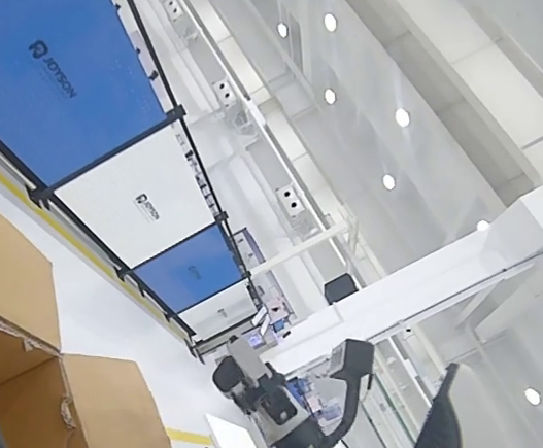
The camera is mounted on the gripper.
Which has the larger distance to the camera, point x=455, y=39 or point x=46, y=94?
The more distant is point x=455, y=39.

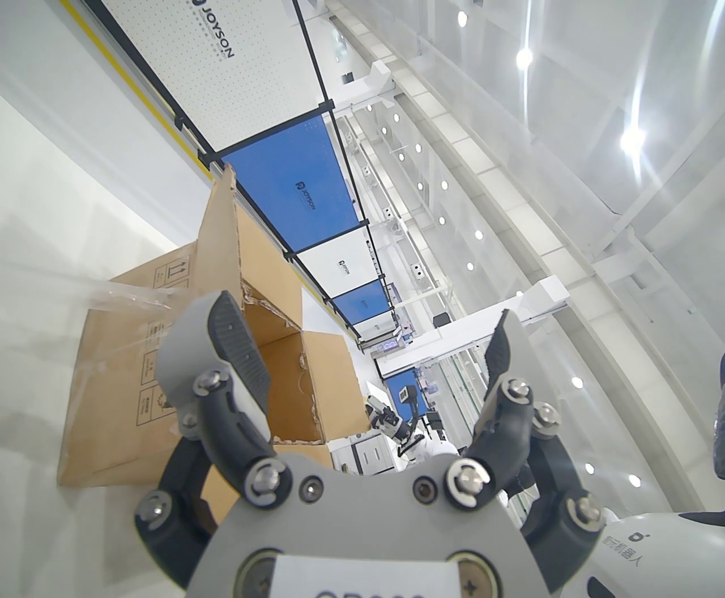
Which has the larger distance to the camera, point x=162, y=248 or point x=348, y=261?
The more distant is point x=348, y=261.

